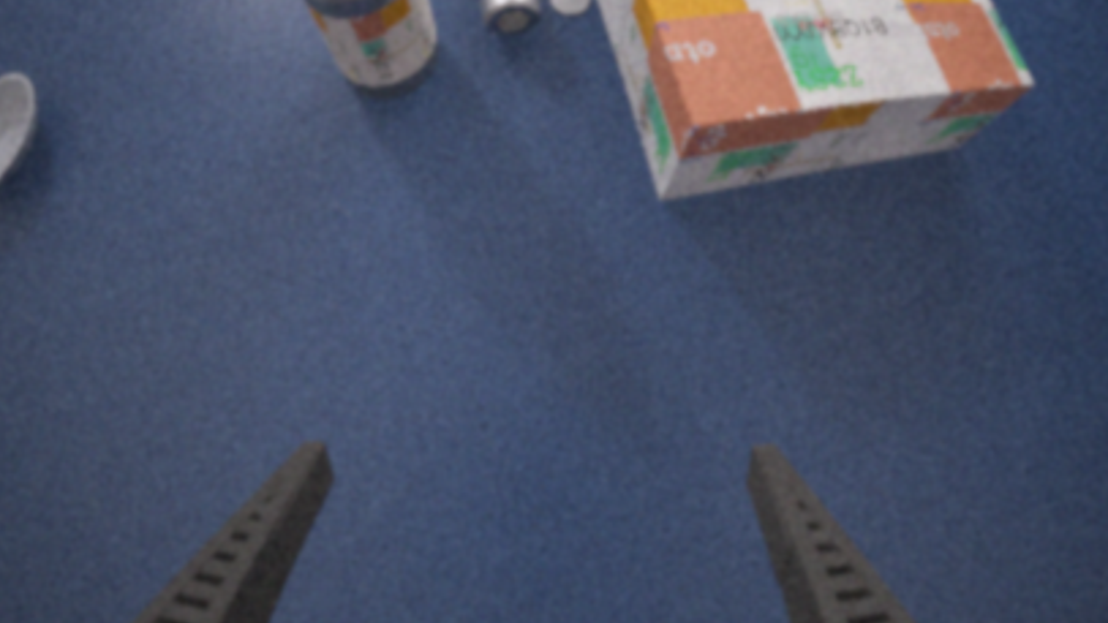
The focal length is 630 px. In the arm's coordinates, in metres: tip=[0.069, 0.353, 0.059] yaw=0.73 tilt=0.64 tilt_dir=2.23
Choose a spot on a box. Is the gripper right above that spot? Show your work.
Box: at (788, 12)
Spot straight below the gripper: (542, 452)
Gap right in the image ~ 0.105 m
Gap up in the image ~ 0.181 m
Image right, in the arm's axes = (cos(yaw), sin(yaw)) = (cos(0.73), sin(0.73)) = (0.745, 0.667)
Image up, in the arm's axes = (-sin(yaw), cos(yaw)) = (-0.667, 0.745)
Move = gap right * image right + gap up * image up = 0.105 * (0.745, 0.667) + 0.181 * (-0.667, 0.745) = (-0.043, 0.205) m
Goal = tip + move = (0.069, 0.353) + (-0.043, 0.205) = (0.026, 0.558) m
Distance to move = sqrt((-0.043)**2 + 0.205**2) = 0.209 m
Lined up (within 0.02 m)? 0.209 >= 0.02, so no
